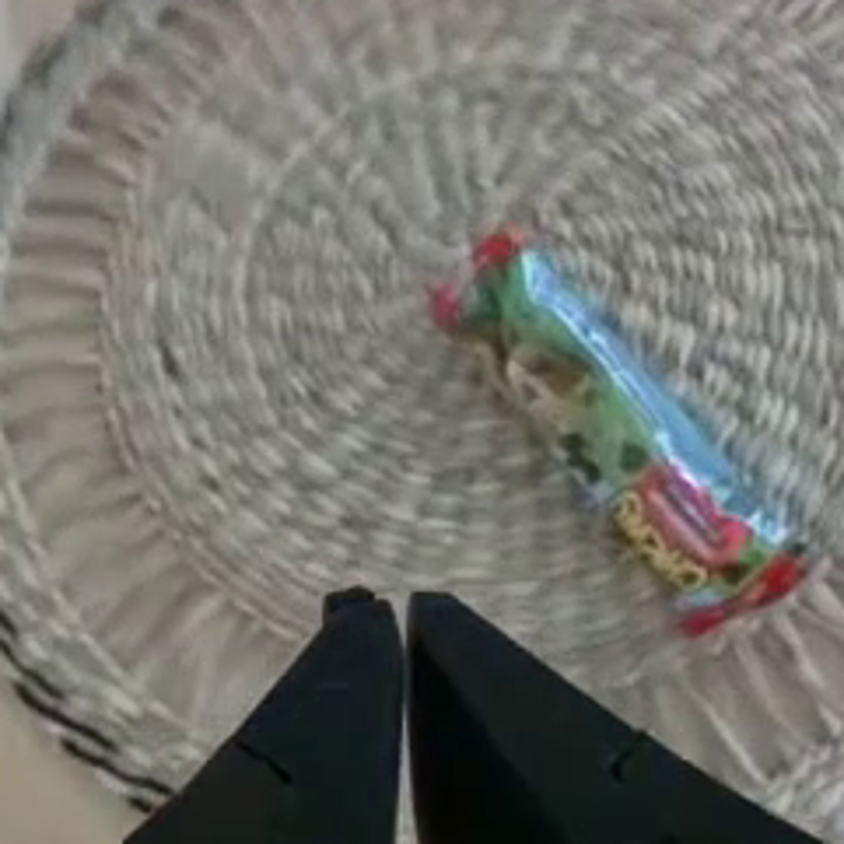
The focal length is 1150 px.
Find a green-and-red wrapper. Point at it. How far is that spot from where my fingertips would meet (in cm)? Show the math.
Where the fingertips would meet: pixel (421, 650), depth: about 10.9 cm
Green-and-red wrapper: pixel (618, 432), depth: about 30.2 cm
Ahead = object depth - fingertip depth = 30.2 - 10.9 = 19.3 cm
Right of the fingertips: about 7.1 cm
Down from the fingertips: about -2.5 cm
Distance = sqrt(ahead^2 + right^2 + down^2) = sqrt(19.3^2 + 7.1^2 + (-2.5)^2) = 20.7 cm
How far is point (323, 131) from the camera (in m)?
0.377
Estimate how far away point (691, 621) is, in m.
0.307
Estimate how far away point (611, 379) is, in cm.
30.8
